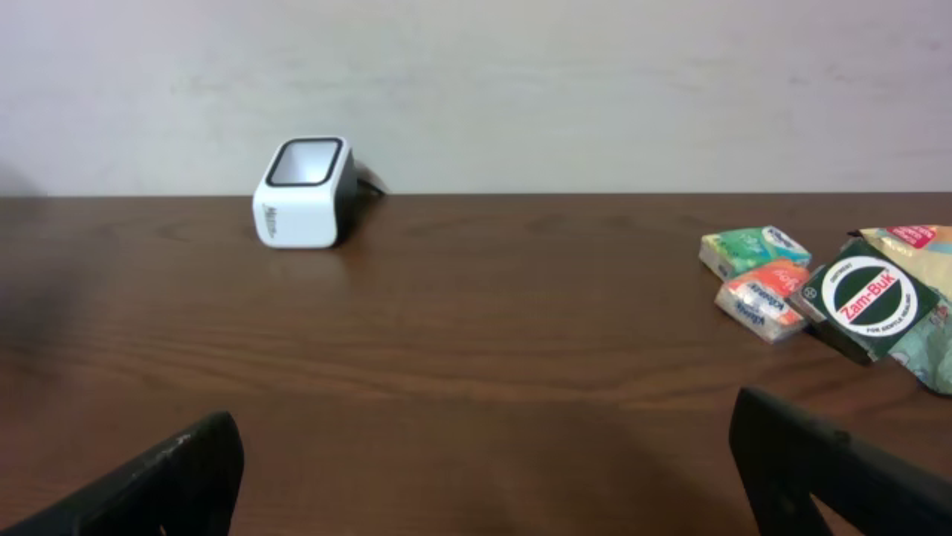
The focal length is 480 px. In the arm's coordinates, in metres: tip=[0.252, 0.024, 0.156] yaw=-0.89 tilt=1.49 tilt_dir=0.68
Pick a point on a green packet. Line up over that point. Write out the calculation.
Green packet: pixel (878, 314)
Spot straight below the gripper: below the picture
Error right in the picture ≈ 0.268 m
Error up in the picture ≈ 0.200 m
Picture right, in the arm's axes = (cos(yaw), sin(yaw)) = (cos(-0.89), sin(-0.89)) = (0.629, -0.777)
Picture up, in the arm's axes = (-sin(yaw), cos(yaw)) = (0.777, 0.629)
Move = error right × picture right + error up × picture up = 0.268 × (0.629, -0.777) + 0.200 × (0.777, 0.629) = (0.324, -0.082) m
Target = tip + move = (0.252, 0.024) + (0.324, -0.082) = (0.576, -0.058) m
Distance to move = √(0.324² + (-0.082)²) = 0.334 m
Already lined up (within 0.02 m)? 0.334 ≥ 0.02, so no
